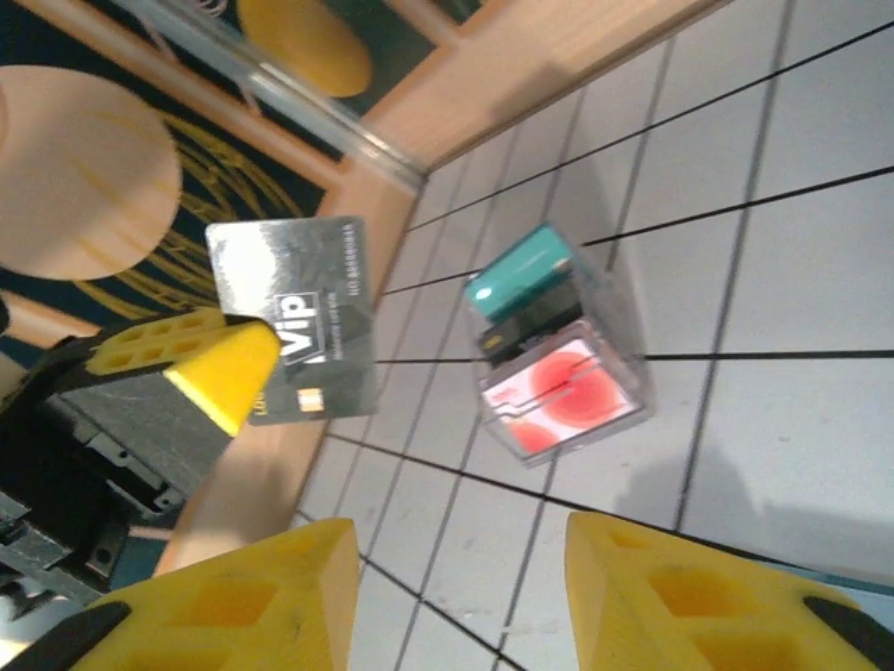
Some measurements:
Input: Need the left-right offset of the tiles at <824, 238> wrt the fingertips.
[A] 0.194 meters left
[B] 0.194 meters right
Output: [B] 0.194 meters right
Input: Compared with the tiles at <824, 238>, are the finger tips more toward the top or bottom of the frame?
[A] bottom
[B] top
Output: [A] bottom
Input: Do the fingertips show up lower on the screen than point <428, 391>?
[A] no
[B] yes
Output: [B] yes
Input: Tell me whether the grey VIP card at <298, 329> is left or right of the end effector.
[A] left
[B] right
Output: [A] left
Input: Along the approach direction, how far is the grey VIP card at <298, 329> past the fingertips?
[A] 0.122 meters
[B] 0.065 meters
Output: [A] 0.122 meters
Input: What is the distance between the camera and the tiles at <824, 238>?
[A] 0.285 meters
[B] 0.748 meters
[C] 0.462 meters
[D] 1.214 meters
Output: [A] 0.285 meters
